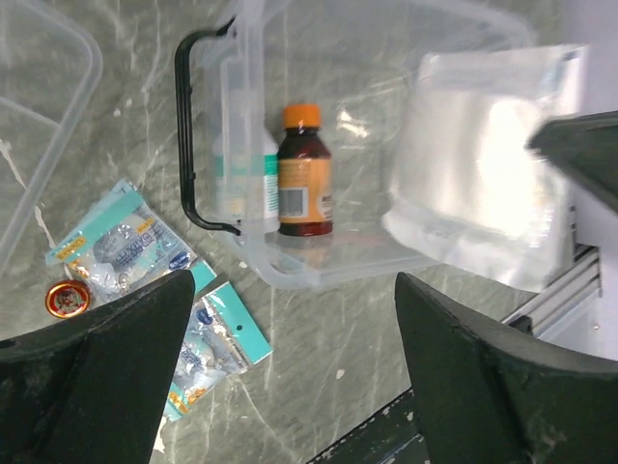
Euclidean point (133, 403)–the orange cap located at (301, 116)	229mm.
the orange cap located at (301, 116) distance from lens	281mm.
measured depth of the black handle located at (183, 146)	277mm.
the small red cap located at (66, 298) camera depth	250mm.
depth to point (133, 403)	100mm.
